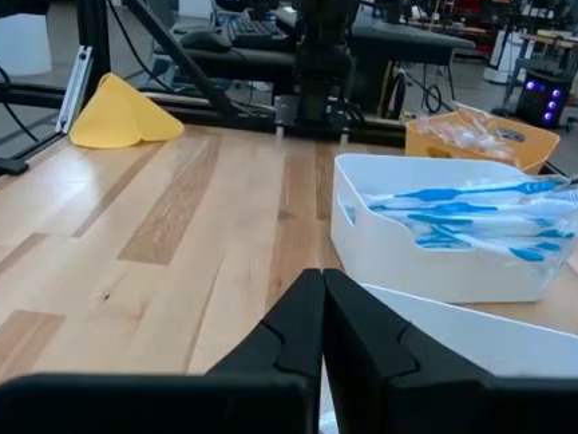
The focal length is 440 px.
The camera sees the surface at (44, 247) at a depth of 14.9 inches.
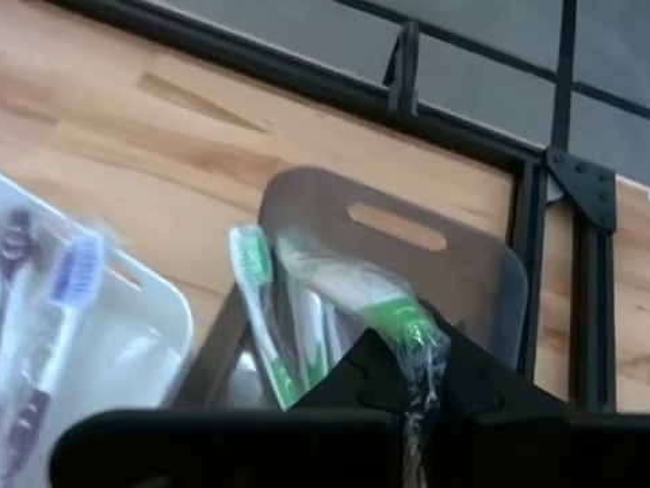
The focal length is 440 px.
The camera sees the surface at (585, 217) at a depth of 12.5 inches.
